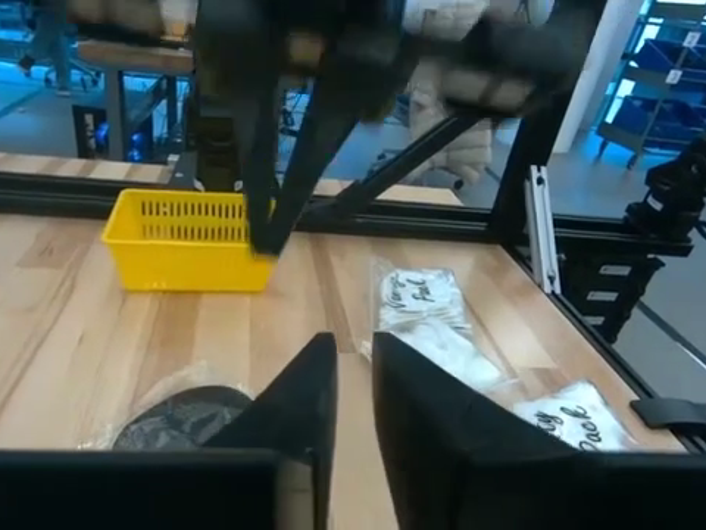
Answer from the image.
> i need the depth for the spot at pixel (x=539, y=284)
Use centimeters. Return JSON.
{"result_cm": 55.1}
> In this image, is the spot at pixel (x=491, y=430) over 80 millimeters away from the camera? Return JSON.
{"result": false}
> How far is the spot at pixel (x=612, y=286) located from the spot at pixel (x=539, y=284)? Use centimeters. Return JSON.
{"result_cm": 19.7}
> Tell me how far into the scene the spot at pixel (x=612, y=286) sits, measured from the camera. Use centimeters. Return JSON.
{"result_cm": 68.1}
